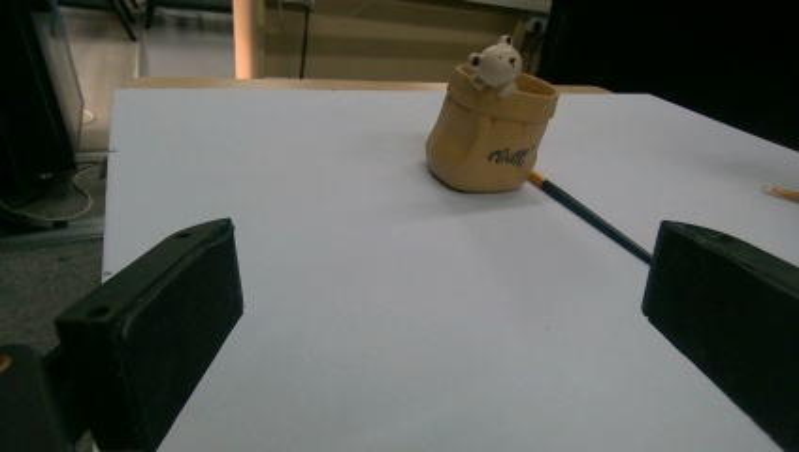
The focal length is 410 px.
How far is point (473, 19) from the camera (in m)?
1.709
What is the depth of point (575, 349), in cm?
19.0
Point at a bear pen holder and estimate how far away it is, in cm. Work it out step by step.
Position in the image: (490, 132)
Edge pixels: (464, 191), (519, 53)
Size in pixels = sqrt((519 - 464)^2 + (191 - 53)^2) = 149 px
True size ≈ 9.6 cm
Distance from the camera = focal length * true size / size in pixels = 410 * 9.6 / 149 = 26.4 cm
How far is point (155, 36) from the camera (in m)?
2.918
